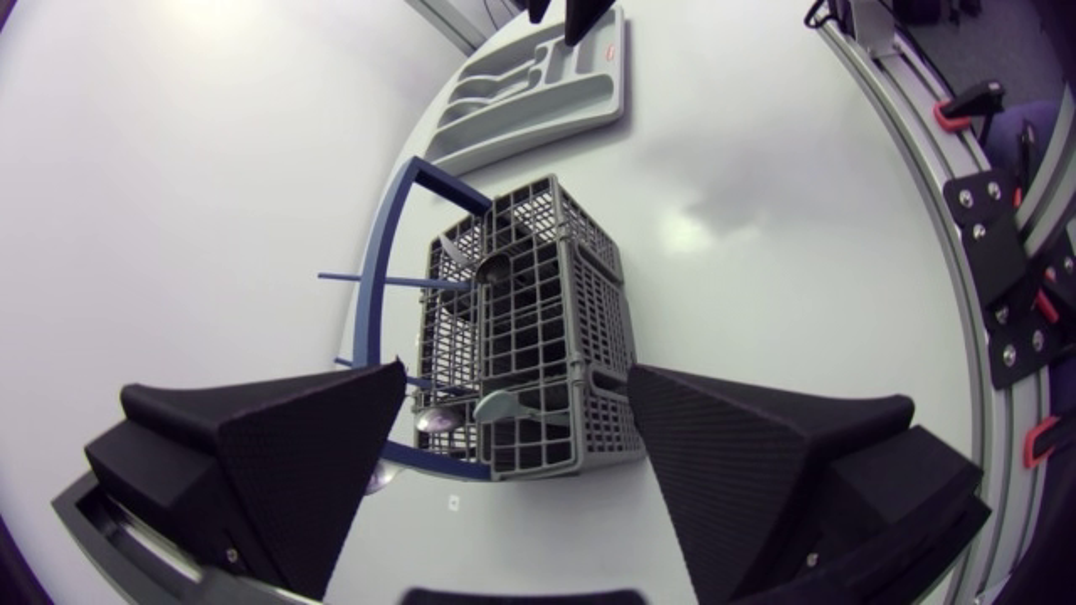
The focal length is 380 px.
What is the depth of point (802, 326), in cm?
23.5
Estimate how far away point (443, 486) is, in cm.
38.9
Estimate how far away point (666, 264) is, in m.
0.334
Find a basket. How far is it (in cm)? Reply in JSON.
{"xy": [528, 336], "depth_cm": 25.6}
